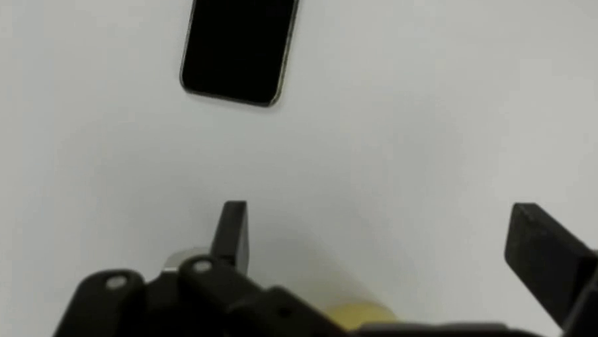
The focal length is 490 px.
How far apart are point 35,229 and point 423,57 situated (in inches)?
12.46

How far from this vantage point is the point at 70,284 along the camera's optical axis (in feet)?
1.211

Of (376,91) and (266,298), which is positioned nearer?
(266,298)

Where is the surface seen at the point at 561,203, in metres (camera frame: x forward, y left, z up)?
(0.343, -0.183, -0.024)

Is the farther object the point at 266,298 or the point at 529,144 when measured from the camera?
the point at 529,144

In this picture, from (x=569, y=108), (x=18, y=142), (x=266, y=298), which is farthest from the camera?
(x=18, y=142)

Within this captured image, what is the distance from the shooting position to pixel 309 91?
0.351 meters

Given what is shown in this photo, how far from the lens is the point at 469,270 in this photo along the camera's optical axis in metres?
0.349

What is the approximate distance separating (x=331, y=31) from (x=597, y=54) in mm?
183

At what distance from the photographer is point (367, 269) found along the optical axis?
35.4 cm

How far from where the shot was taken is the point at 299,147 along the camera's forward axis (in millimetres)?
353

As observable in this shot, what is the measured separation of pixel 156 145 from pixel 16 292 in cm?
15.9

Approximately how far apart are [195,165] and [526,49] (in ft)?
0.818

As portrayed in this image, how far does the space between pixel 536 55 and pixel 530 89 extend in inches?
0.91

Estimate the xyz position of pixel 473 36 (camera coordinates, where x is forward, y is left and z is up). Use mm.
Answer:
(341, -122, 93)

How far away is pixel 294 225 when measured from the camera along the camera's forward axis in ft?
1.168

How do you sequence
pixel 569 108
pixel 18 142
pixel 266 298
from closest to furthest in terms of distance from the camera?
pixel 266 298, pixel 569 108, pixel 18 142

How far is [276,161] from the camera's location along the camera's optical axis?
35.5 cm

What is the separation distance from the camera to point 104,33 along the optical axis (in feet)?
1.175

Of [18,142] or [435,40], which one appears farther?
[18,142]

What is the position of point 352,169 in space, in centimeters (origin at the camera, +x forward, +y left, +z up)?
(35.1, -3.9, 0.0)

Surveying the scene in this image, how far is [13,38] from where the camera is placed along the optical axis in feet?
1.190

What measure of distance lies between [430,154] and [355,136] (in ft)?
0.178
